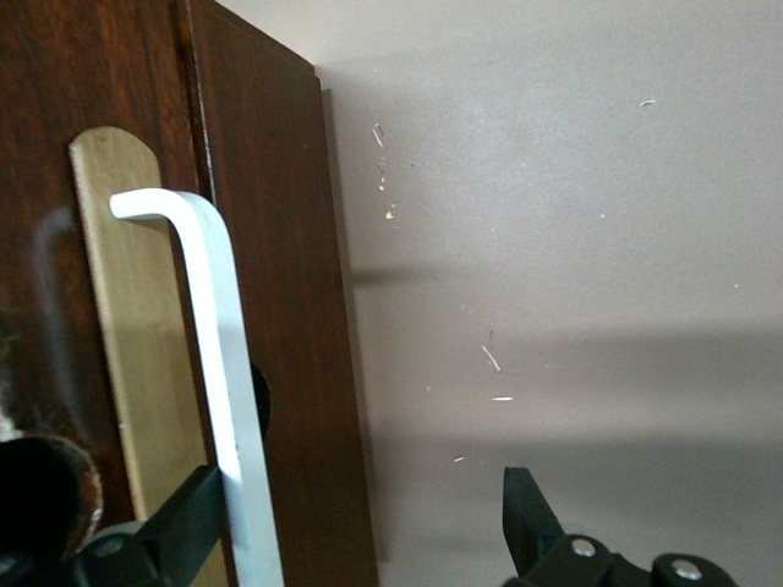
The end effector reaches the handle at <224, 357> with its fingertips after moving four centimetres left, five centimetres up and two centimetres back.
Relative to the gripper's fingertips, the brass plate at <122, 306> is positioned seven centimetres left, six centimetres up and two centimetres back.
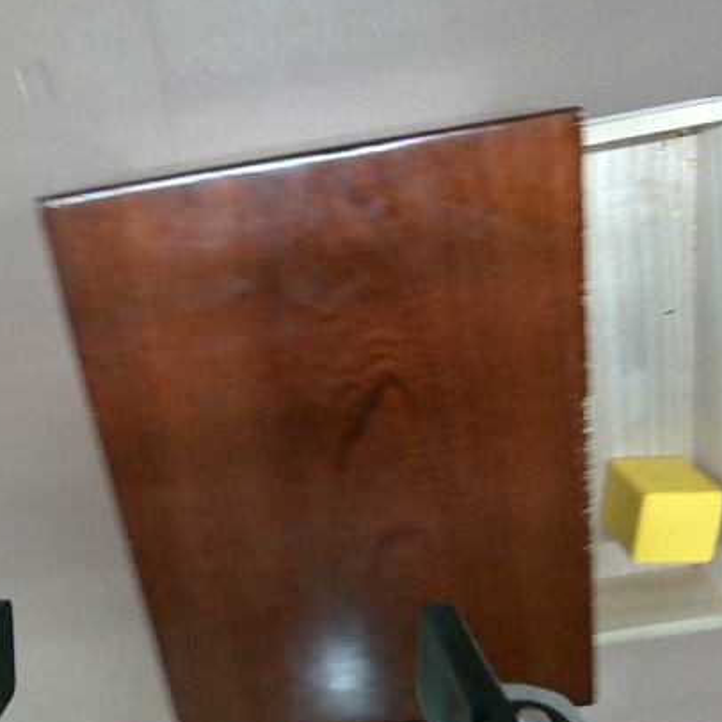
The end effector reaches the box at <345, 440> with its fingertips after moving five centimetres right, zero centimetres up and twenty centimetres forward.
